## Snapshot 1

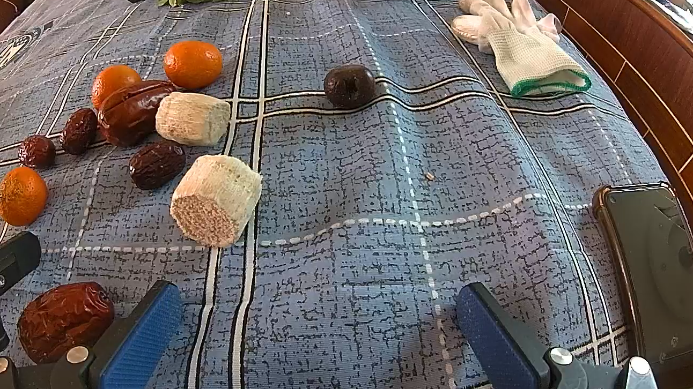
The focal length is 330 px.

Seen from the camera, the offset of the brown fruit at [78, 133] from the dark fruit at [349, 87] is 152 millimetres left, 20 millimetres down and 12 millimetres back.
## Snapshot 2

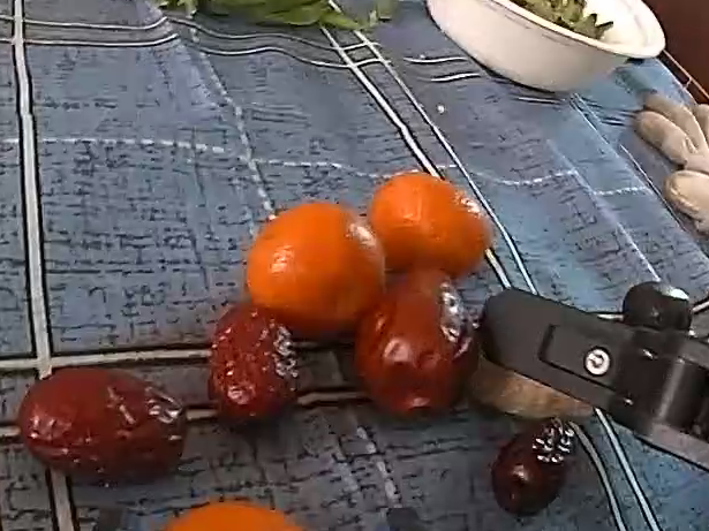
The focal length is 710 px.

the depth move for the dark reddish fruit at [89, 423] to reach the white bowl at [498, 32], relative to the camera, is farther
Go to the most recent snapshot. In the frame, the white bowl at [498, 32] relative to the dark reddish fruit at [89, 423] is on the right.
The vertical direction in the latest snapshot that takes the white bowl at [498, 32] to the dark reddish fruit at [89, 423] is down.
